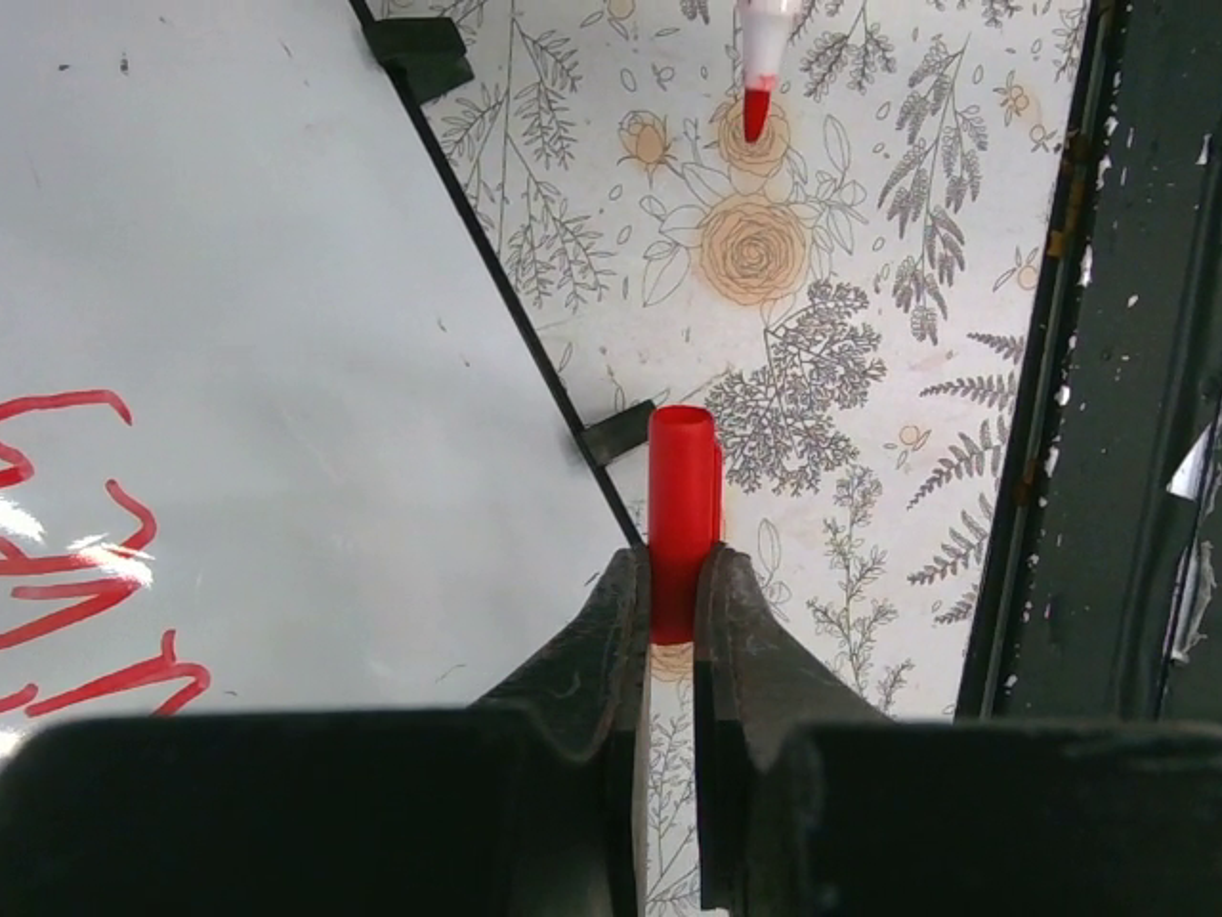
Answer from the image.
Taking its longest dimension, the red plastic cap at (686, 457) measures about 3.8 cm.
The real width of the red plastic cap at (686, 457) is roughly 1.2 cm.
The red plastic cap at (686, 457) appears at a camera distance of 13.5 cm.
